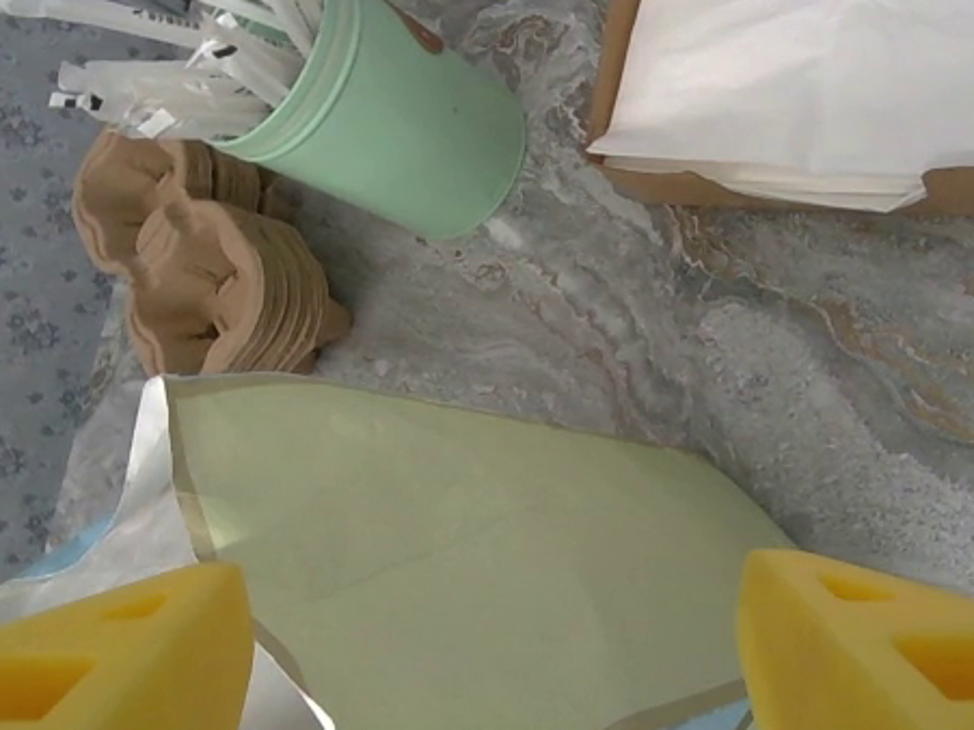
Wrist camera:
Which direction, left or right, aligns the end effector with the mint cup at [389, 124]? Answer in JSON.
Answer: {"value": "left"}
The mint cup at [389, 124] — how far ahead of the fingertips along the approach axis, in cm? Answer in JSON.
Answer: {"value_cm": 34.2}
